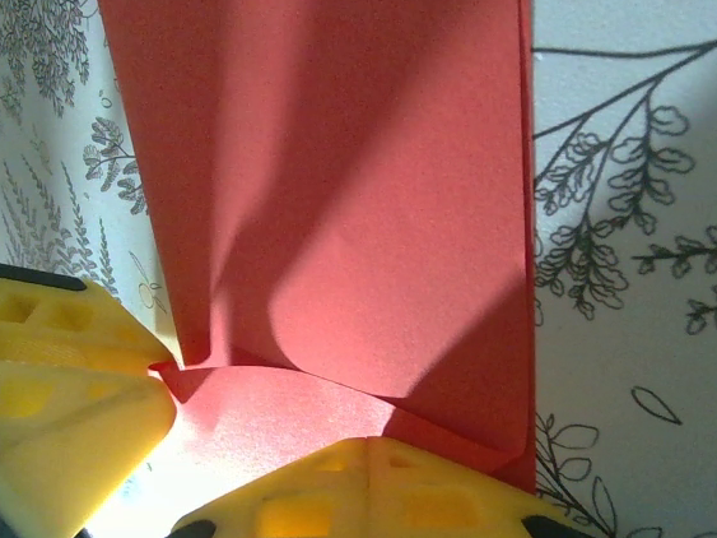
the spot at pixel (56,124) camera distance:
15.9 cm
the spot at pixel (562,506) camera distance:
6.8 cm
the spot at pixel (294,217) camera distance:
9.0 cm
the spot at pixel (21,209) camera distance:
21.5 cm
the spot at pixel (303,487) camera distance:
7.1 cm
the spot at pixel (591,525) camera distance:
6.6 cm
